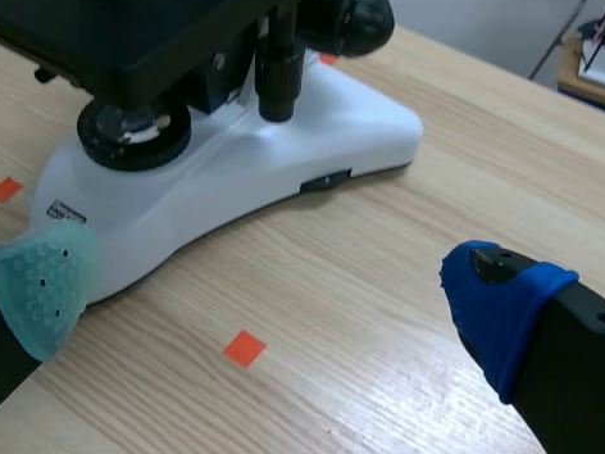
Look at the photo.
Operator: Can you tell how far point (396,316) is from the camera? Answer in centimetres.
Robot: 33.5
Operator: Can you tell how far point (151,72) is from the camera? Answer in centimetres.
Robot: 17.8
Operator: Can you tell how far point (521,446) is from the camera? Answer in centimetres.
Robot: 29.0
Operator: Can you tell how far point (387,432) is from the camera? Answer in centimetres.
Robot: 28.8
Operator: Can you tell how far point (151,376) is from the camera? Answer in centimetres.
Robot: 29.4
Operator: Can you tell how far point (303,309) is from the camera? Answer in centimetres.
Robot: 33.1
Operator: Estimate the camera's range to point (590,317). Answer in centimetres.
Robot: 8.1
